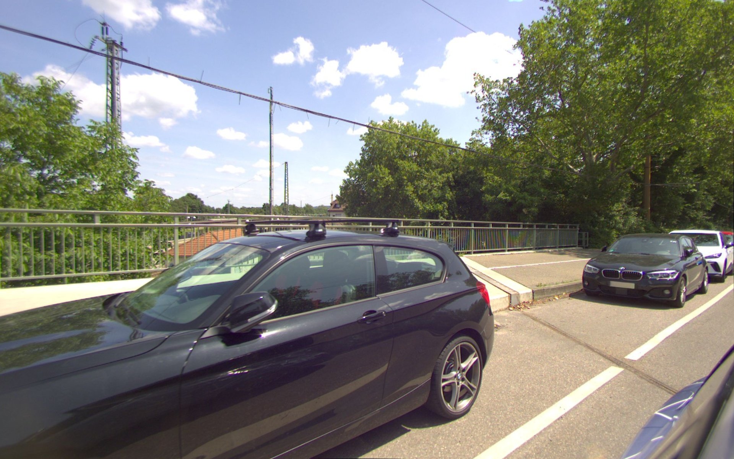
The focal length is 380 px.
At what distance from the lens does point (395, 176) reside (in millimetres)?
48781

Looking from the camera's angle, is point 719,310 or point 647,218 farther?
point 647,218

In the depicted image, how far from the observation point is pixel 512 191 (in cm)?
1938

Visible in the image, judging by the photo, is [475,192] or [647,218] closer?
[475,192]

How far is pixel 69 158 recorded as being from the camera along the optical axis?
9.44 meters

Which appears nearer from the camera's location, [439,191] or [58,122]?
[58,122]

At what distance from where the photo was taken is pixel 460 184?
23923 millimetres

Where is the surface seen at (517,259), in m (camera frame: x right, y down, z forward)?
(5.43, 1.15, 13.22)

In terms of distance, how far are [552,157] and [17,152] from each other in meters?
29.7

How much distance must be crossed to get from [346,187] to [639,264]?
48.5 meters

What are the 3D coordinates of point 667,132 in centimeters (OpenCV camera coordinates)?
(1875, -549, 2330)

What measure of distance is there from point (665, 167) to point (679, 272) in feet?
105

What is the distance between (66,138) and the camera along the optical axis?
32.4ft

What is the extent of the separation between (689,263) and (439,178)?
678 inches

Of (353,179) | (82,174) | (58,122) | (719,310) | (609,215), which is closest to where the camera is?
(719,310)

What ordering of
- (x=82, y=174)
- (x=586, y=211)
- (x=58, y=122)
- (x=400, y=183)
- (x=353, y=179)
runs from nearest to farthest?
(x=58, y=122)
(x=82, y=174)
(x=586, y=211)
(x=400, y=183)
(x=353, y=179)

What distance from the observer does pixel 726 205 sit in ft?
170

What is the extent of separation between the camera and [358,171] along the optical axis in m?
58.5

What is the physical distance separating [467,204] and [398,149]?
29592 millimetres

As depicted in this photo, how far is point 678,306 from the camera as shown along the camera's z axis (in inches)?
290

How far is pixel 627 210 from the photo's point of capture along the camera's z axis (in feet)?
90.3

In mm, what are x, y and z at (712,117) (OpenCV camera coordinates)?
(20030, -5938, 21724)

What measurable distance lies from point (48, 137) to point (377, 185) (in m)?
38.7
